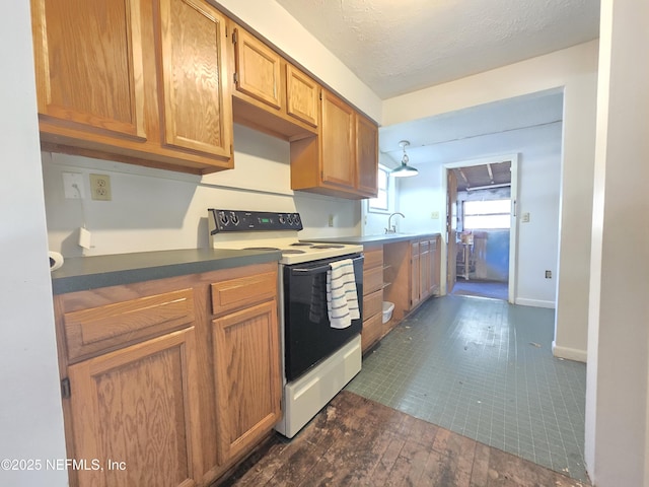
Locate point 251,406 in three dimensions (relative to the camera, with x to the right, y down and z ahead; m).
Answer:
(-0.31, 0.70, 1.13)

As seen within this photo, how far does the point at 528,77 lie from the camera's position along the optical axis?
2064 mm

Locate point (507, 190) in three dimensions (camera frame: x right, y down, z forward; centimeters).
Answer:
(375, -109, 542)

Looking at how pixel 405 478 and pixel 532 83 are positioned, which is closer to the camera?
pixel 405 478

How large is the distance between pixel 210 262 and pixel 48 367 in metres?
0.53

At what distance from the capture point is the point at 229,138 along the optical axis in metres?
1.32

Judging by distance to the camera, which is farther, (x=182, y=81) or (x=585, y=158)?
(x=585, y=158)

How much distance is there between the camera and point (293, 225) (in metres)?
1.97

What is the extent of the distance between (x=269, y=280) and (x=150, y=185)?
0.77 metres

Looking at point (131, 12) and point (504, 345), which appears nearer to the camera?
point (131, 12)

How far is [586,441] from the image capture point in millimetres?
1146

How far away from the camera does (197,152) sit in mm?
1213

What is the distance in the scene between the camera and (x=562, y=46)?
1915 mm

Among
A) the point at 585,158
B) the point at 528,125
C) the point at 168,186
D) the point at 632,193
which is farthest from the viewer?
the point at 528,125

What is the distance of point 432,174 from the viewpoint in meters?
3.98

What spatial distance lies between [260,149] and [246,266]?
1.08 m

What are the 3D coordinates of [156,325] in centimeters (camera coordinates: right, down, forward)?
(-52, 25, 82)

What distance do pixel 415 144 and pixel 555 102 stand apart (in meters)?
1.35

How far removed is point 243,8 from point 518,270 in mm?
3905

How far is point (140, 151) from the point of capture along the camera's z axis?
3.47 feet

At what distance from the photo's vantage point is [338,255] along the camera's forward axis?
156 centimetres

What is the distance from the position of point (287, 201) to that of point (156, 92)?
114cm

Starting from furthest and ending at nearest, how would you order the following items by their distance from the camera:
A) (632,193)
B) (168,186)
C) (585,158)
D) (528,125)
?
(528,125) > (585,158) > (168,186) > (632,193)
